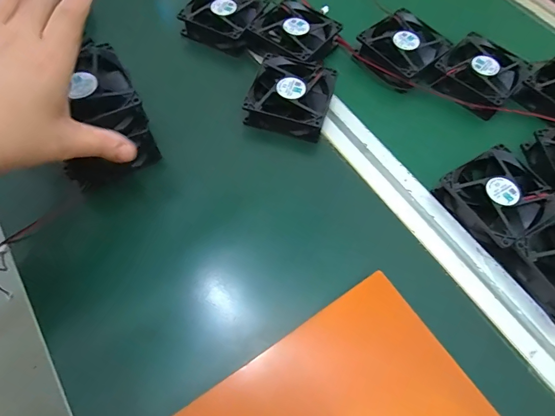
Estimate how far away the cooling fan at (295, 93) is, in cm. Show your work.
Endpoints: (249, 88), (328, 108)
Real size ≈ 8.5 cm
Apparent size = √((328 − 249)² + (108 − 88)²) = 81 px
Focal length ≈ 380 px
Distance from the camera = focal length × real size / apparent size = 380 × 8.5 / 81 = 39.9 cm
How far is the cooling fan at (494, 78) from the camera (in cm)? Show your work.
Endpoints: (443, 55), (512, 93)
Real size ≈ 8.7 cm
Apparent size = √((512 − 443)² + (93 − 55)²) = 79 px
Distance from the camera = focal length × real size / apparent size = 380 × 8.7 / 79 = 41.8 cm
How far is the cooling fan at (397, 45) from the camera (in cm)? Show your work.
Endpoints: (364, 29), (422, 74)
Real size ≈ 8.3 cm
Apparent size = √((422 − 364)² + (74 − 29)²) = 73 px
Distance from the camera = focal length × real size / apparent size = 380 × 8.3 / 73 = 43.2 cm
